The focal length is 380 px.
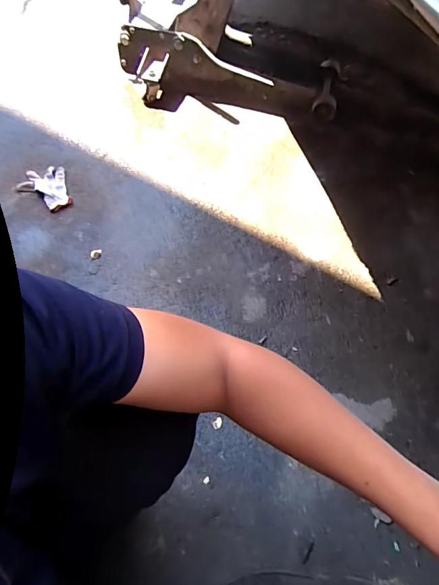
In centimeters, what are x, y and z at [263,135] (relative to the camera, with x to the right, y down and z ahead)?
(14.4, -51.0, 124.6)

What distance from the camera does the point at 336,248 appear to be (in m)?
1.037

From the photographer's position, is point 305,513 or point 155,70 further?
point 155,70

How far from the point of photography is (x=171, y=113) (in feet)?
4.302

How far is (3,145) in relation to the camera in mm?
1222

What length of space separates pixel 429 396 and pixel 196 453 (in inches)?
21.13

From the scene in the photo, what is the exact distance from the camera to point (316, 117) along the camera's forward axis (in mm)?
1261

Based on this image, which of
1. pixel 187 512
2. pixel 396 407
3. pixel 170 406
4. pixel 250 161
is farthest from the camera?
pixel 250 161

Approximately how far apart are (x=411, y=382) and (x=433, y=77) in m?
1.250

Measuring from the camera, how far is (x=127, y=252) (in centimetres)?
102.2

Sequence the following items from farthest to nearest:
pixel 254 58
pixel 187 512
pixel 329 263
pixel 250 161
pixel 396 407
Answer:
pixel 254 58
pixel 250 161
pixel 329 263
pixel 396 407
pixel 187 512

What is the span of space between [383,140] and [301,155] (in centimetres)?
30.1

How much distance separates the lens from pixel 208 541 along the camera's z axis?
27.87 inches

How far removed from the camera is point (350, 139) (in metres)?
1.248

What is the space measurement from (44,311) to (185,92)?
4.152ft

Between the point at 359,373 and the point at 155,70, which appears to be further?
the point at 155,70

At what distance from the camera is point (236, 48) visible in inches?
52.91

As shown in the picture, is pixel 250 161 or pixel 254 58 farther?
pixel 254 58

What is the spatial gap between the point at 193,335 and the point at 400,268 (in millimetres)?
821

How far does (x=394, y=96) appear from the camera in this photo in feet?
4.711

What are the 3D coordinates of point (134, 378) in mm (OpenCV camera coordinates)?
(-75, 76, 338)

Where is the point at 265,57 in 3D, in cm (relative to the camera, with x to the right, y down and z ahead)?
(16.3, -82.6, 135.1)

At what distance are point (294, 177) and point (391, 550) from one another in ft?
3.071
